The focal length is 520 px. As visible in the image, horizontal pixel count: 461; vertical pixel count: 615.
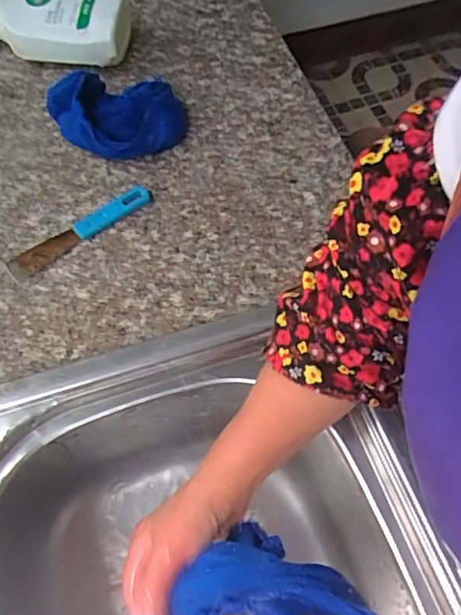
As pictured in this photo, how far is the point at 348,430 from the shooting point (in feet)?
1.256

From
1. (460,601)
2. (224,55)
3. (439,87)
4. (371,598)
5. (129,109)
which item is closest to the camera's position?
(460,601)

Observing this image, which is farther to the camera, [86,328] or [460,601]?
[86,328]

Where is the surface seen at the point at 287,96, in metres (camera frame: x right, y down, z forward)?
(0.056, -0.203, 0.527)

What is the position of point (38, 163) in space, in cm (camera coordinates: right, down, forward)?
(-17.1, -12.7, 47.6)

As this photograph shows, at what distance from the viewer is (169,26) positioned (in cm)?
54.9

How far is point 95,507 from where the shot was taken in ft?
1.567

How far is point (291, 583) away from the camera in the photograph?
0.913ft

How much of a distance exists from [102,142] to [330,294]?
256mm

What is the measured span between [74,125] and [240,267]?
184 millimetres

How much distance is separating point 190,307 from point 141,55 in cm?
27.7

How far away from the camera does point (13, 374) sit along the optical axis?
38.7cm

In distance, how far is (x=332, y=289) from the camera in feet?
1.014

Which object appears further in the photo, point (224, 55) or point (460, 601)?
point (224, 55)

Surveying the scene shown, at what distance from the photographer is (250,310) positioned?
42.2 centimetres

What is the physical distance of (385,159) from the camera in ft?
0.846

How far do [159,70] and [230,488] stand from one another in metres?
0.403

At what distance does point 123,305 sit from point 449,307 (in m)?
0.280

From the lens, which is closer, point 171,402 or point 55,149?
point 171,402

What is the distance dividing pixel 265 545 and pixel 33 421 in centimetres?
18.6

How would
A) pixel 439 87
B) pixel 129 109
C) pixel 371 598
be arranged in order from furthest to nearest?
pixel 439 87, pixel 129 109, pixel 371 598

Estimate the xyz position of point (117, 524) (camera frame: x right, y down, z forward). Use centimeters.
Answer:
(-10.6, 20.4, 47.7)

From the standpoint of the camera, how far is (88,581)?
1.491ft
